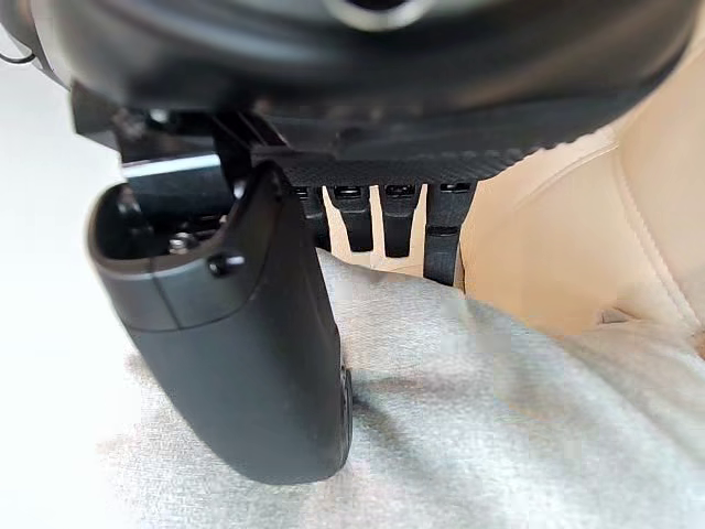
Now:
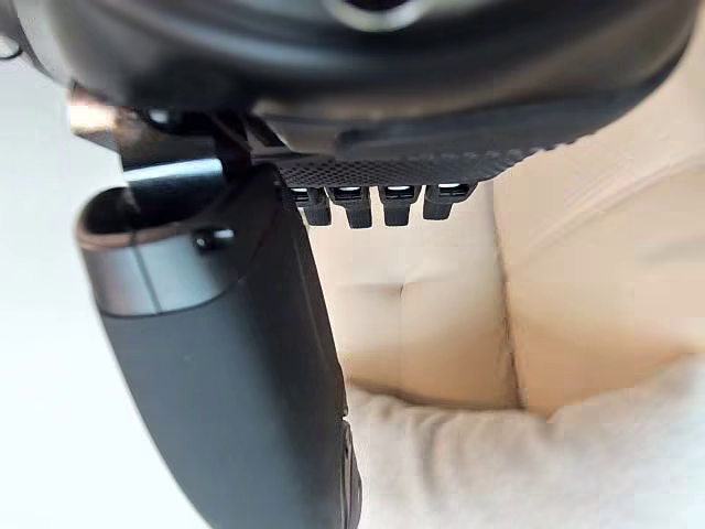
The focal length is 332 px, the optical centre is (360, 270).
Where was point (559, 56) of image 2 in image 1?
on the gripper
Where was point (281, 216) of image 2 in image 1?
on the gripper
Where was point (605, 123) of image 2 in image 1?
on the gripper
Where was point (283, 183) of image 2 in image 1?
on the gripper
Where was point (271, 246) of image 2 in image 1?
on the gripper
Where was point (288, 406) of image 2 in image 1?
on the gripper
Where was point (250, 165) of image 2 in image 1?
on the gripper
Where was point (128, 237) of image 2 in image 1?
on the gripper
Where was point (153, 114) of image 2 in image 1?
on the gripper
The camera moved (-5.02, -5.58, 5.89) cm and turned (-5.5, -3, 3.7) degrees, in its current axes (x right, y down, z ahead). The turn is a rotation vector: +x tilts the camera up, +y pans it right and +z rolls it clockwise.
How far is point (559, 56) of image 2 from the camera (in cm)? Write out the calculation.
Match in image 1: it moves with the camera, so can't triangulate
Depth by eye ≈ 4.7 cm
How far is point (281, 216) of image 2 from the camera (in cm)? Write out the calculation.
Match in image 1: it moves with the camera, so can't triangulate
Depth by eye ≈ 6.5 cm
